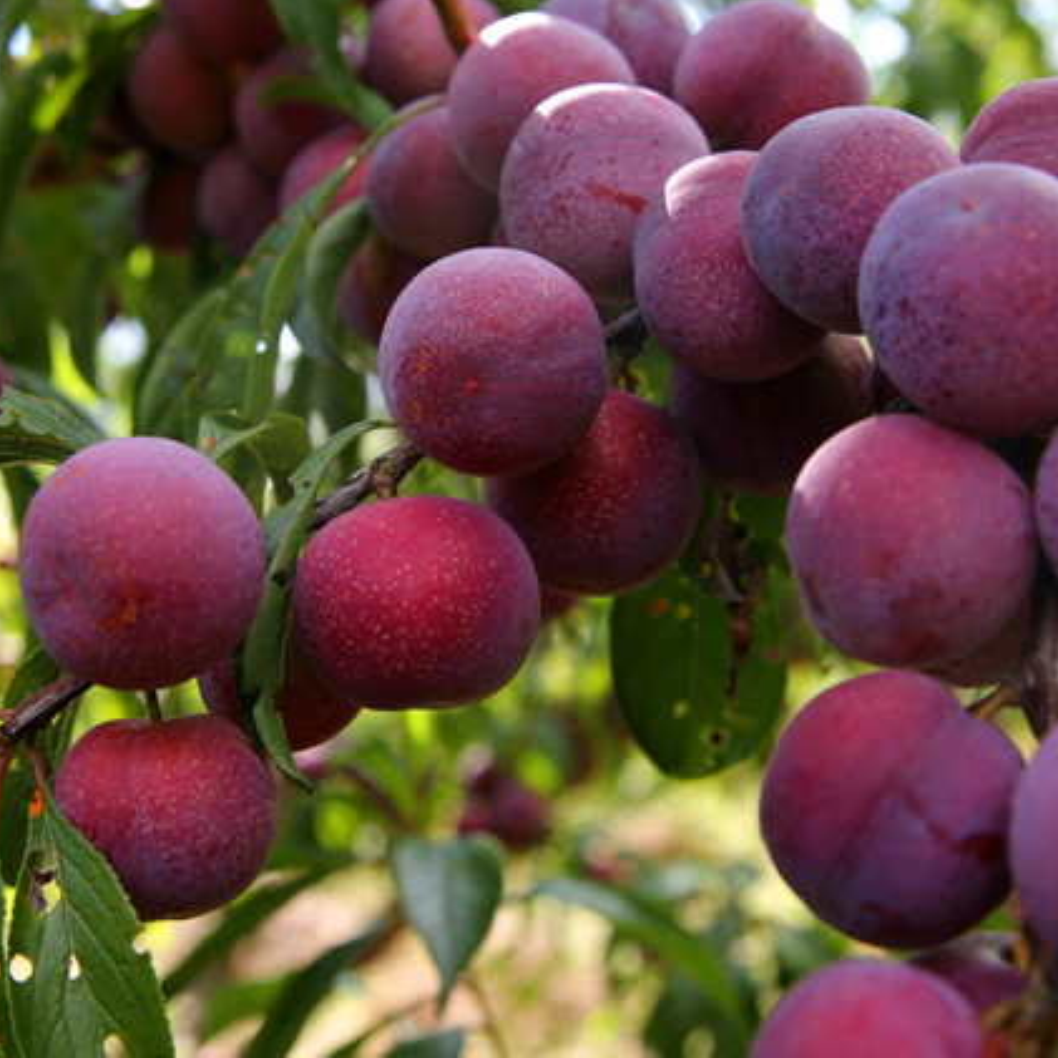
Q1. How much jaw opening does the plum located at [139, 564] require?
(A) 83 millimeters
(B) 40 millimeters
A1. B

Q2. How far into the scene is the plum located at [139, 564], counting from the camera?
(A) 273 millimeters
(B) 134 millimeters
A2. A

